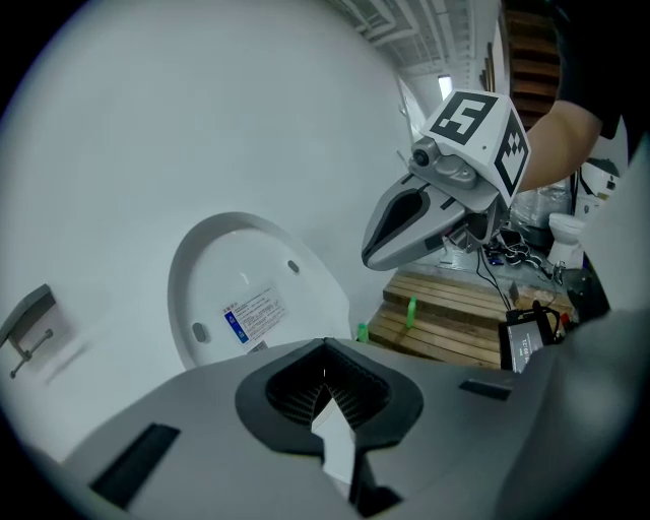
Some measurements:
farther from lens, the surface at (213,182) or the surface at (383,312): surface at (383,312)
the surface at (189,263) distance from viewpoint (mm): 239
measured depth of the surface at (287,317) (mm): 392
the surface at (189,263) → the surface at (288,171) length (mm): 390
